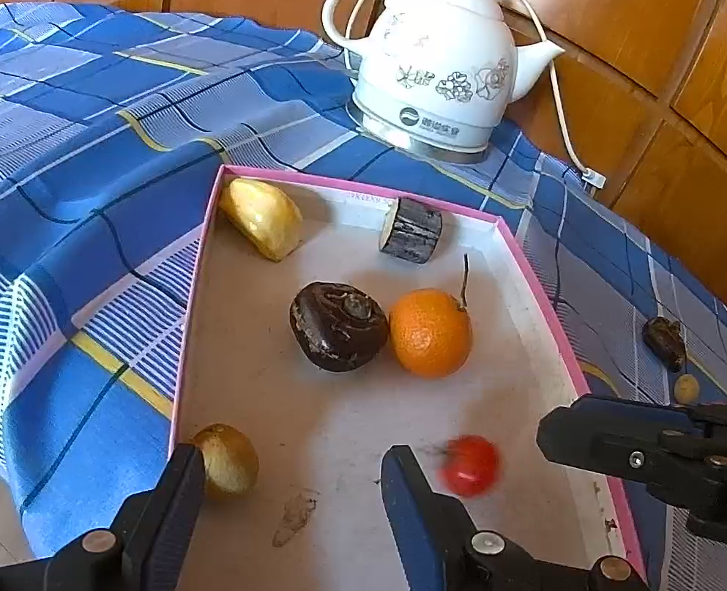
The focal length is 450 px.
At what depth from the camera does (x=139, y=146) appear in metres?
0.292

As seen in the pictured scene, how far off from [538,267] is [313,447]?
0.727 ft

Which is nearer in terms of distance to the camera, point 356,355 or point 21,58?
point 356,355

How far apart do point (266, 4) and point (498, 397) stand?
65.8 cm

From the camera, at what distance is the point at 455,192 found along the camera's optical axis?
37.2 centimetres

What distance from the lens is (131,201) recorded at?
0.212 meters

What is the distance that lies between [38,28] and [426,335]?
713 mm

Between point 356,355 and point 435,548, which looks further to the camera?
point 356,355

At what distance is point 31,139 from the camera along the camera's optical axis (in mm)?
274

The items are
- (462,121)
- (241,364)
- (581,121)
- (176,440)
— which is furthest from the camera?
(581,121)

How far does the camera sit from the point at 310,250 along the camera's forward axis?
10.14 inches

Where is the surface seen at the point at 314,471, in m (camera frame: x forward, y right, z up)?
(0.164, -0.018, -0.068)

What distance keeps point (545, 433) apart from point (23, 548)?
72.3cm

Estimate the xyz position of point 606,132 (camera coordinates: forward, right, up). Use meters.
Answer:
(0.505, 0.326, 0.217)

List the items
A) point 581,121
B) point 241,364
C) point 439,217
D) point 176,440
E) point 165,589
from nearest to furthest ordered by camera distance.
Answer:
point 165,589, point 176,440, point 241,364, point 439,217, point 581,121

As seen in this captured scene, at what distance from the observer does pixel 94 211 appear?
0.644ft

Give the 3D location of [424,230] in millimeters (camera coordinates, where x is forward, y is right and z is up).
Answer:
(254, 35, 37)

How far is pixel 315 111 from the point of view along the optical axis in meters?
0.409

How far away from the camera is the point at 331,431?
0.179 metres

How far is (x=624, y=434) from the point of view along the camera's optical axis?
11.8cm

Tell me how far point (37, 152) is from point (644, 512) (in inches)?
18.69

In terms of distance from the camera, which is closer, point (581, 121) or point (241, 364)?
point (241, 364)

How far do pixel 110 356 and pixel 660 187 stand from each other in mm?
640
